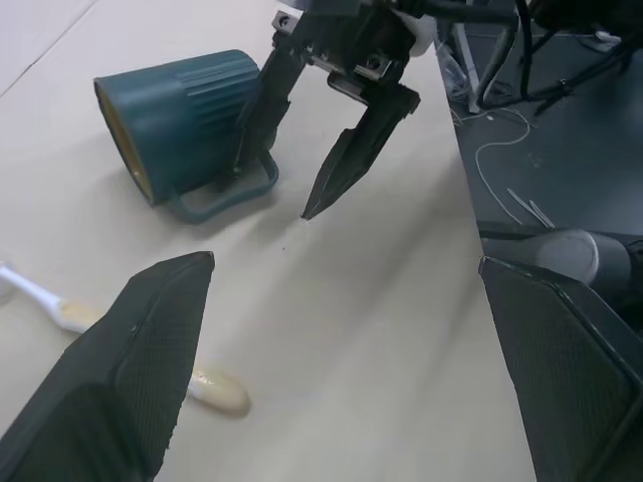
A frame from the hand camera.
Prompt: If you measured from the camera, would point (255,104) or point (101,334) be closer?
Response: Point (101,334)

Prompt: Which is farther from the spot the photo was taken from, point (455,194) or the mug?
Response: Point (455,194)

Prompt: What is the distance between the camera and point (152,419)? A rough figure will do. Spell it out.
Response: Sixty-six millimetres

